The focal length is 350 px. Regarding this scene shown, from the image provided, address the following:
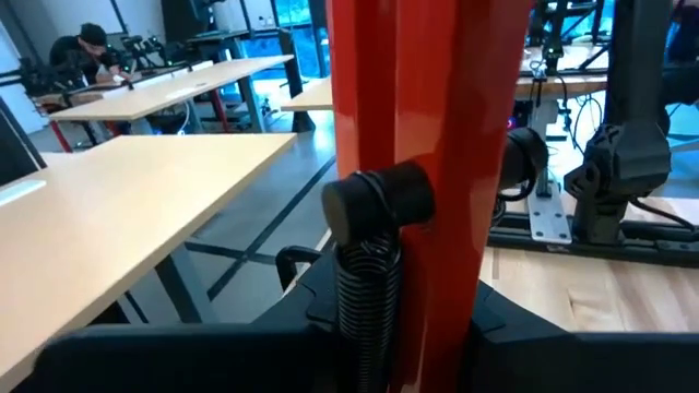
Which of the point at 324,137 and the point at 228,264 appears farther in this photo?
the point at 324,137

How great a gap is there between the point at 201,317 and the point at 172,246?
52.6 cm

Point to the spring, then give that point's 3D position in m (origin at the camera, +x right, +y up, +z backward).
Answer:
(366,295), at (0.002, -0.015, -0.054)

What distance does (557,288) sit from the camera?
438 millimetres

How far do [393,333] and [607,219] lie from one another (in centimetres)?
51.5

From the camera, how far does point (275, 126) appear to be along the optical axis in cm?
351.4

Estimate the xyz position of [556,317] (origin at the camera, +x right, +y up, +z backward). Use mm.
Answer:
(233, -135, -401)

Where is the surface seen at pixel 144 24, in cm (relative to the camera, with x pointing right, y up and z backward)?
(-218.2, 183.9, -366.7)

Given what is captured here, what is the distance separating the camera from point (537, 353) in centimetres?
4.1

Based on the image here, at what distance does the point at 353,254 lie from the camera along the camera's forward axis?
0.172ft

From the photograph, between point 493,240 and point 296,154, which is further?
point 296,154

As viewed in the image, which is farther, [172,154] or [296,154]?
[296,154]

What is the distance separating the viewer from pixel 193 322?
3.610 ft

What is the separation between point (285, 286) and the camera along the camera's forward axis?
52.9 cm

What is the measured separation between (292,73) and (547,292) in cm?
294.5

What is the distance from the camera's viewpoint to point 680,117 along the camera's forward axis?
232.1 cm

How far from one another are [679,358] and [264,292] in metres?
1.71

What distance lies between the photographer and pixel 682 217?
525 mm
